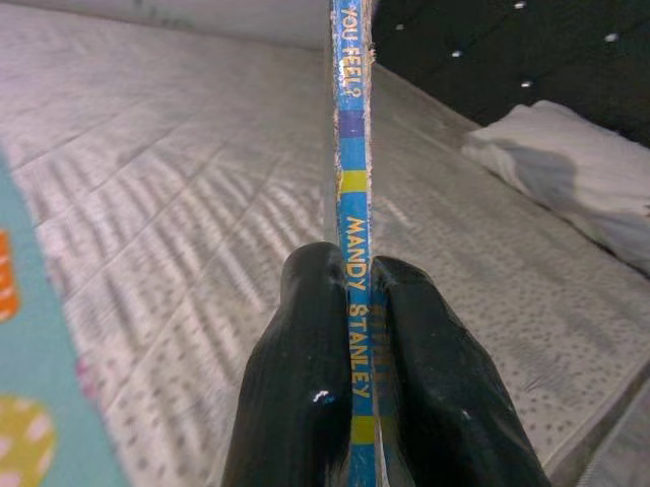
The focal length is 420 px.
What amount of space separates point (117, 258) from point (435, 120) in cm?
105.4

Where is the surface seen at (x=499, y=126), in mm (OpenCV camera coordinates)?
(433, -295, 1048)

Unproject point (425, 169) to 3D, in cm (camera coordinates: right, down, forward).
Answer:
(21.2, -15.9, 91.2)

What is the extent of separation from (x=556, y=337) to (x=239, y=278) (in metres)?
0.442

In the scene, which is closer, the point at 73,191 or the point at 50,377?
the point at 50,377

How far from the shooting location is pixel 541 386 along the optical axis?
49.1 centimetres

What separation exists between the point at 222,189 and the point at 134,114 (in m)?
0.248

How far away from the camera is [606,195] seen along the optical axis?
86.4cm

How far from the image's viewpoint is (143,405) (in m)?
0.338

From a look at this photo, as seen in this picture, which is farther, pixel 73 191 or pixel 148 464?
pixel 73 191

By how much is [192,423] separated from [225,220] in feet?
0.933

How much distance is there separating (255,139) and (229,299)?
40.8 centimetres

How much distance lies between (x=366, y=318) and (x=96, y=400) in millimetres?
327

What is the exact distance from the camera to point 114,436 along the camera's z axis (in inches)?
12.33

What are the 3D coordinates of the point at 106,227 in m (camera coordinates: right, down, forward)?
(-0.262, -0.016, 0.481)

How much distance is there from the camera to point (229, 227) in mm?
548

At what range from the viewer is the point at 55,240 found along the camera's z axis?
443mm

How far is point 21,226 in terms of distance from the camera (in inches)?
17.53

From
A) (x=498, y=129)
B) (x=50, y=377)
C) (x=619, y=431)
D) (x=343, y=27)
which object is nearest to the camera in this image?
(x=343, y=27)

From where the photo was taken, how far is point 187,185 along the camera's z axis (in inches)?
23.38

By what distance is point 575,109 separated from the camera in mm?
1124

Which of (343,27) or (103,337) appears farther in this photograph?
(103,337)

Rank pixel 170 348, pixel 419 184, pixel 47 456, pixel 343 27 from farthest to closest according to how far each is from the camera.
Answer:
pixel 419 184 → pixel 170 348 → pixel 47 456 → pixel 343 27
